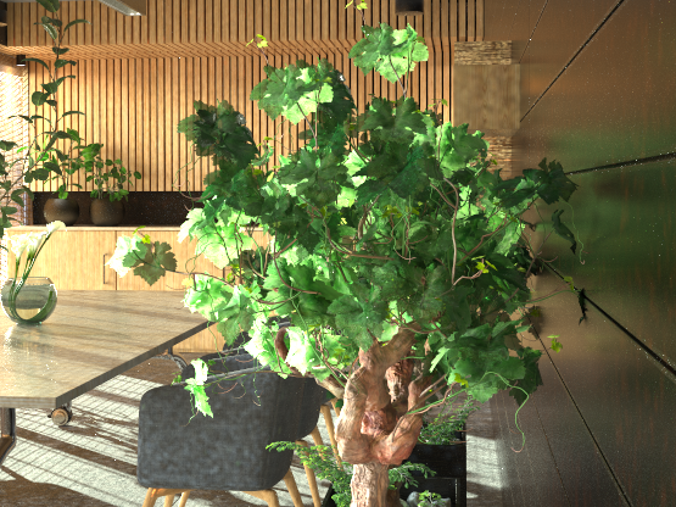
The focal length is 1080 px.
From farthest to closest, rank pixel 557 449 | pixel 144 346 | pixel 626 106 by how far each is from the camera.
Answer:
pixel 144 346, pixel 557 449, pixel 626 106

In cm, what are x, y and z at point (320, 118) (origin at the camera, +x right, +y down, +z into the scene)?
(-3, -26, 204)

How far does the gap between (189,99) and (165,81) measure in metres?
0.44

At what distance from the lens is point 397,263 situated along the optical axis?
1874mm

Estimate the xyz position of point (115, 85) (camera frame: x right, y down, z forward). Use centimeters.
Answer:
(-240, -181, 1152)

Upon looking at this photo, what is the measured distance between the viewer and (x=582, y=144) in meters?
1.92

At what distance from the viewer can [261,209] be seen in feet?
5.93

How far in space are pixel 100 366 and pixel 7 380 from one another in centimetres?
43

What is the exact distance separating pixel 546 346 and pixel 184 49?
8.57 meters

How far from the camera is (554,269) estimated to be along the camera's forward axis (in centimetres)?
251

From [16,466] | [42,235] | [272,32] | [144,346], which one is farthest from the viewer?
[272,32]

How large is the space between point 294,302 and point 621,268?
65 centimetres

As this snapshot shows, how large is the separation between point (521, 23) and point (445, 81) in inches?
291

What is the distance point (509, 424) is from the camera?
16.0ft

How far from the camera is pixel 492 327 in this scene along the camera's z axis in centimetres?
177

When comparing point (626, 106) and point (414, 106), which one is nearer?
point (626, 106)

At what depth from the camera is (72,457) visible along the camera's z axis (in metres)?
6.64

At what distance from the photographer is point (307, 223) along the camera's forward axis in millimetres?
1866

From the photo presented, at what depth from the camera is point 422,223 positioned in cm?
193

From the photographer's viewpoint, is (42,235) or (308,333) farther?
(42,235)

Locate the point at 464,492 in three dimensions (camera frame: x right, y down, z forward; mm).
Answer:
(366, 691, 3176)

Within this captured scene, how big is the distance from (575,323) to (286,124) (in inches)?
372

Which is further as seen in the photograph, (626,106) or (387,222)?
(387,222)
